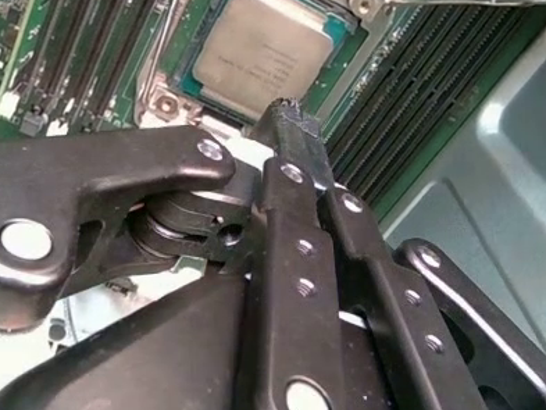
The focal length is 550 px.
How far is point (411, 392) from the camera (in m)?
0.08
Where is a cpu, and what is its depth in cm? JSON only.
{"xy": [263, 52], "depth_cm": 20.4}
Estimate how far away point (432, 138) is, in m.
0.23
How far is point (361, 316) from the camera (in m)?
0.10
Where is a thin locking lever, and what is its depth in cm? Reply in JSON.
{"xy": [480, 2], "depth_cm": 20.1}
